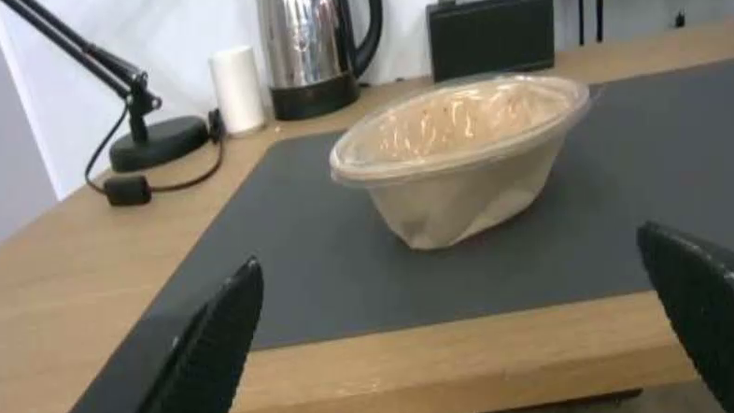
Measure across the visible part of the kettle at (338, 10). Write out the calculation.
Physical span ≈ 19.6 cm
Endpoints: (259, 20), (381, 5)
Span in the image = sqrt((381 - 259)^2 + (20 - 5)^2) = 123 px
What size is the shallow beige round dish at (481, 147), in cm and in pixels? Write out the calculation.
Physical span ≈ 16.6 cm
Endpoints: (372, 196), (589, 100)
Span in the image = sqrt((589 - 372)^2 + (196 - 100)^2) = 237 px
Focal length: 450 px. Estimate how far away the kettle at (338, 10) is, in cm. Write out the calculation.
Distance = focal length * physical span / span in the image = 450 * 19.6 / 123 = 71.7 cm
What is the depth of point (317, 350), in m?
0.274
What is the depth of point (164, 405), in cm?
7.9
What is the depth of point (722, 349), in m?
0.088
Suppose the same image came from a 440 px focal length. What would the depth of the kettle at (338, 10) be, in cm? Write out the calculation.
Distance = focal length * physical span / span in the image = 440 * 19.6 / 123 = 70.1 cm
